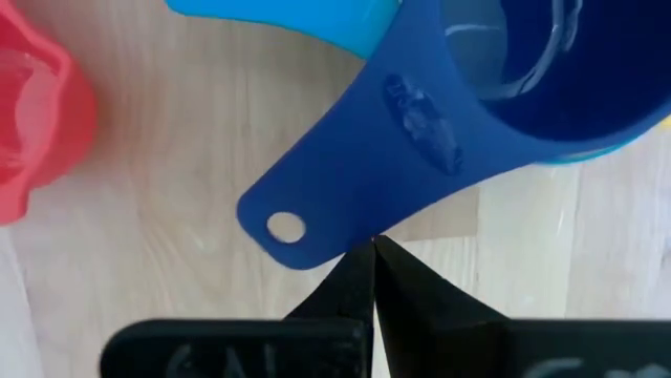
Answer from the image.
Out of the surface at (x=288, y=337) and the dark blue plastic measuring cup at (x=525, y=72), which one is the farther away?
The dark blue plastic measuring cup at (x=525, y=72)
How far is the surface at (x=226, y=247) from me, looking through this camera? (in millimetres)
136 mm
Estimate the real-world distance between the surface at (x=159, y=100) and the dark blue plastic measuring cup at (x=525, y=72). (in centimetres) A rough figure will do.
13 cm
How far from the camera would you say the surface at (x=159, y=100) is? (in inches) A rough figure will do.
5 in
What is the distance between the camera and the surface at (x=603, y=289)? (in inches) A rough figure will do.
6 in
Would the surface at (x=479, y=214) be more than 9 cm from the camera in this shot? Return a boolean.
True
